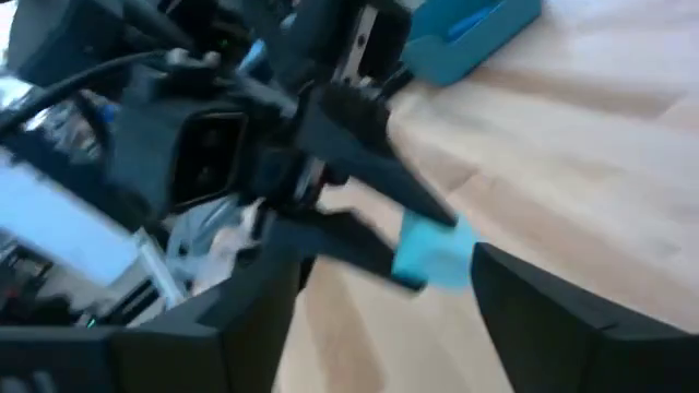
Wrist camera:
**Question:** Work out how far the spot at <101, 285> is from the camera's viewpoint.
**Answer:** 374.7 centimeters.

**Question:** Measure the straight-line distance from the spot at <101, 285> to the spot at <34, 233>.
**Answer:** 79.9 centimeters.

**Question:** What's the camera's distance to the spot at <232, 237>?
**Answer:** 49.3 centimeters.

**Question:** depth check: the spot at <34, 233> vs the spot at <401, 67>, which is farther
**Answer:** The spot at <34, 233>.

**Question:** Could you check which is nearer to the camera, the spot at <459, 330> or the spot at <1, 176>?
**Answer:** The spot at <459, 330>.

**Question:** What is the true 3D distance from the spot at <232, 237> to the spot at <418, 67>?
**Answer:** 34.6 centimeters.

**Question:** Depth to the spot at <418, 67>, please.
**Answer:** 48.5 centimeters.

